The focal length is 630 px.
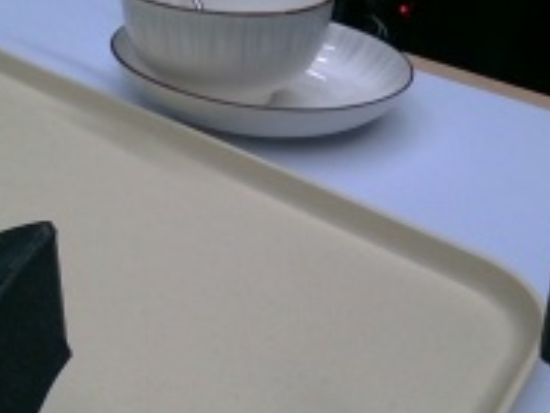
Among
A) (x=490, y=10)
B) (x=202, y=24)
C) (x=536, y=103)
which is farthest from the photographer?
(x=490, y=10)

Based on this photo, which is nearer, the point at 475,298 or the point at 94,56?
the point at 475,298

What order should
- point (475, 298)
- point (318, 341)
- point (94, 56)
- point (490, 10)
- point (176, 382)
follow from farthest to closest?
1. point (490, 10)
2. point (94, 56)
3. point (475, 298)
4. point (318, 341)
5. point (176, 382)

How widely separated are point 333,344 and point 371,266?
0.05 meters

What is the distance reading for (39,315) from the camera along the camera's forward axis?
0.282 ft

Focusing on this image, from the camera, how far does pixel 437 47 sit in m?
1.91

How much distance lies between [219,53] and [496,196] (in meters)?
0.15

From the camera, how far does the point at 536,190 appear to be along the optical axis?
1.089 ft

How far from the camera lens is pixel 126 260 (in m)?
0.24

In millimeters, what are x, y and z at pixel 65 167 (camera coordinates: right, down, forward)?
(-99, -18, 296)

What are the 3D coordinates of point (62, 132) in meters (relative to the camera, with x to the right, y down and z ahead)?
(-0.110, -0.038, 0.325)

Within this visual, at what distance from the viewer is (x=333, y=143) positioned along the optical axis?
350mm

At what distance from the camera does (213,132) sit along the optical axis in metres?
0.34

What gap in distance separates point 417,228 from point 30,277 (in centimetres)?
19.6

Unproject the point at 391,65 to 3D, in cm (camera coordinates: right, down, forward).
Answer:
(7.2, -8.7, 39.8)

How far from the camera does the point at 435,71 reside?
21.42 inches

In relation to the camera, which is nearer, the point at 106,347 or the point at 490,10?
the point at 106,347

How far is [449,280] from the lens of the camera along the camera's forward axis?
24.9 cm

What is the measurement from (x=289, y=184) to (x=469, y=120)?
6.61 inches

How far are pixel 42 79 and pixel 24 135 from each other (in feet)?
0.20

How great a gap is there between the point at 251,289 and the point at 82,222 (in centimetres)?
7.9

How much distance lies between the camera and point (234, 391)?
0.19 metres
